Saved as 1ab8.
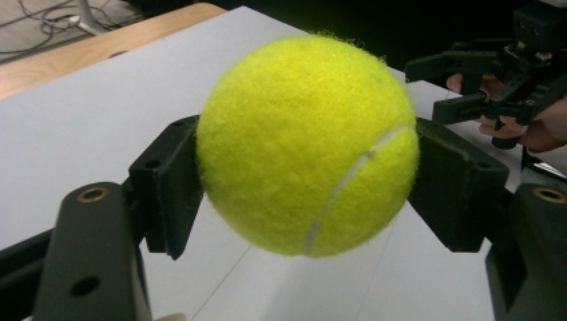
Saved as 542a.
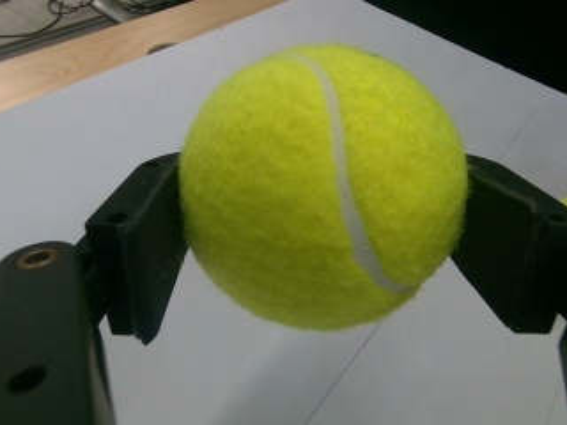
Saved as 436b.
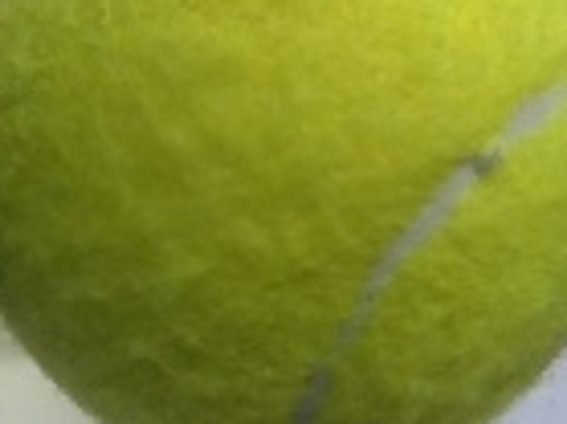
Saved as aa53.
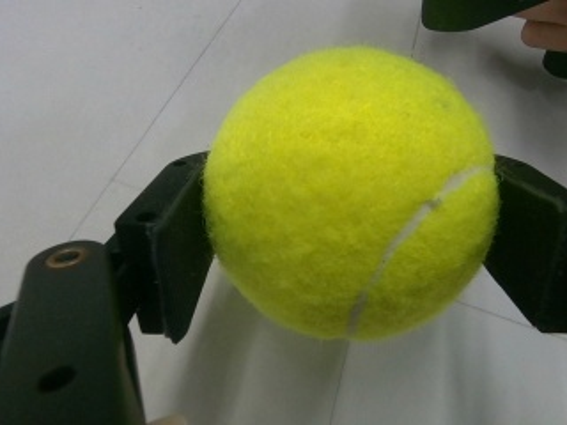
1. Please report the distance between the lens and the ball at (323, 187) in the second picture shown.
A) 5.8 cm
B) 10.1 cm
A
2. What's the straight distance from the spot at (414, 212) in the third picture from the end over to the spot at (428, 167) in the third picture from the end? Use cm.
0.8 cm
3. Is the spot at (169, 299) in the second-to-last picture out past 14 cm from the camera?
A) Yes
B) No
B
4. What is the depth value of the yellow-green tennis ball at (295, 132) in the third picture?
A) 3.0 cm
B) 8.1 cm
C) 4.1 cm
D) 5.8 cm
D
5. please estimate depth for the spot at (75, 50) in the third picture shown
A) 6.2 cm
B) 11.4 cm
A
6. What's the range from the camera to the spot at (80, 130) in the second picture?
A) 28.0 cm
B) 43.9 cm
A
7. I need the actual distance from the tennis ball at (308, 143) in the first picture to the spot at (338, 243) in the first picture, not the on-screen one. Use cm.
2.6 cm
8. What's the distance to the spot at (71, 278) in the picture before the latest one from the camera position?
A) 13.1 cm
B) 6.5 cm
B
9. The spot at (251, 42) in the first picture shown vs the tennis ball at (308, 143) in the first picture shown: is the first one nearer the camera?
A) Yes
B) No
B
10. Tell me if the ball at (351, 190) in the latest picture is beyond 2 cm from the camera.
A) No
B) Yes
B
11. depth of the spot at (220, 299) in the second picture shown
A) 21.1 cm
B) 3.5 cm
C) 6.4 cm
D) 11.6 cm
A
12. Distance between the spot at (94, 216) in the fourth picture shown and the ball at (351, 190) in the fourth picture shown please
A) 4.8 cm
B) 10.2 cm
B
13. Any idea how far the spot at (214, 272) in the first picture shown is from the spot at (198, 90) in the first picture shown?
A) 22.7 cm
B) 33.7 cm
A
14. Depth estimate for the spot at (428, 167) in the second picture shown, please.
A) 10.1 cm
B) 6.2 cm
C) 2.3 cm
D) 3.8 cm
B
